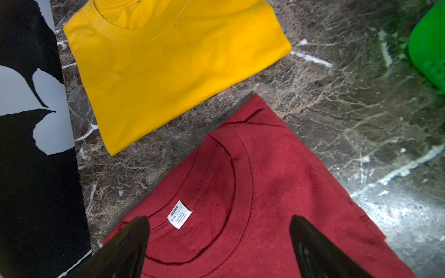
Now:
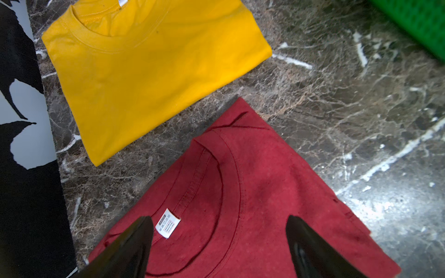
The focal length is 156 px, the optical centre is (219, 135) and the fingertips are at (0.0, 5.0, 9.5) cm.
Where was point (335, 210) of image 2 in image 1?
[350, 213]
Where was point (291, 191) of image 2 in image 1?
[305, 190]
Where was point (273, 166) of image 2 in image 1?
[287, 164]
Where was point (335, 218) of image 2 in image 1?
[349, 221]
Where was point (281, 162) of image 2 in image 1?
[296, 161]
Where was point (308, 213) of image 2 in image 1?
[321, 214]
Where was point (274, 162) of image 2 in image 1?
[289, 161]
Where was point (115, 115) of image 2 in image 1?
[131, 106]
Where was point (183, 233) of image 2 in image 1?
[194, 225]
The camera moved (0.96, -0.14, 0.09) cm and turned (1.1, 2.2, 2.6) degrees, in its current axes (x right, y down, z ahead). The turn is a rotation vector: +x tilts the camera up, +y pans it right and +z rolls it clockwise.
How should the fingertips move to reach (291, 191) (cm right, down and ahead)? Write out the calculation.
In image 1: (305, 190)
Lens distortion: small
Without the rotation = (305, 190) rotated by (-1.1, -2.2, -2.6) degrees = (300, 188)
Disparity in x = 300 - 291 = 9 px, too small to triangulate
Depth by eye ≈ 16.1 cm
Right of the camera ≈ 7.4 cm
Down from the camera ≈ 5.4 cm
Offset = (right, down, depth) - fingertips = (7.4, 5.4, 16.1) - (0.0, 5.0, 9.5) = (7.4, 0.4, 6.6) cm
Between the fingers? no
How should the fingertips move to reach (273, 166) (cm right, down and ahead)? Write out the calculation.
In image 1: (287, 164)
Lens distortion: small
Without the rotation = (287, 164) rotated by (-1.1, -2.2, -2.6) degrees = (282, 164)
Disparity in x = 282 - 273 = 9 px, too small to triangulate
Depth by eye ≈ 16.6 cm
Right of the camera ≈ 5.7 cm
Down from the camera ≈ 3.1 cm
Offset = (right, down, depth) - fingertips = (5.7, 3.1, 16.6) - (0.0, 5.0, 9.5) = (5.7, -1.9, 7.1) cm
Between the fingers? no
